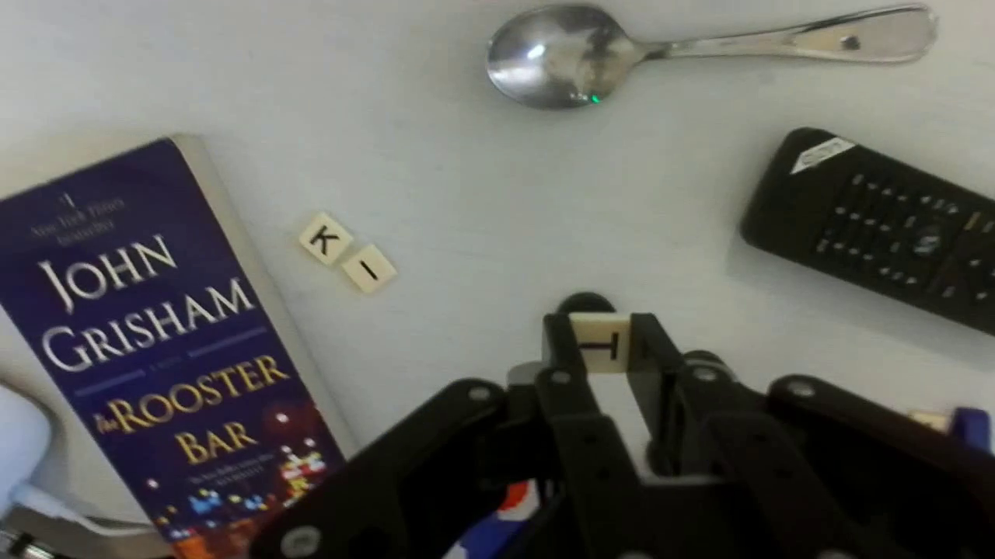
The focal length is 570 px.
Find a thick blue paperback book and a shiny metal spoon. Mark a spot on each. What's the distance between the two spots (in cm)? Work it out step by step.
Thick blue paperback book: pixel (155, 333), depth ≈ 24.5 cm
Shiny metal spoon: pixel (614, 52), depth ≈ 23.0 cm
Offset across the image ≈ 22.5 cm
Depth offset = 24.5 - 23.0 = 1.5 cm
Distance = √(offset across the image² + depth offset²) = √(22.5² + 1.5²) = 22.5 cm
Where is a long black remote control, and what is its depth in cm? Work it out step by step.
Location: (878, 232)
Opposite edges: (864, 287), (909, 165)
Size in pixels = √((909 - 864)² + (287 - 165)²) = 130 px
Physical size ≈ 5.4 cm
Distance = focal length · physical size / size in pixels = 570 · 5.4 / 130 = 23.7 cm
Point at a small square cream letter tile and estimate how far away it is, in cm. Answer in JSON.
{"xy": [600, 354], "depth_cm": 16.5}
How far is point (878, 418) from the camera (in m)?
0.110
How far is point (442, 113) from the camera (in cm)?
24.9
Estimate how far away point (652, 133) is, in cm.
25.4
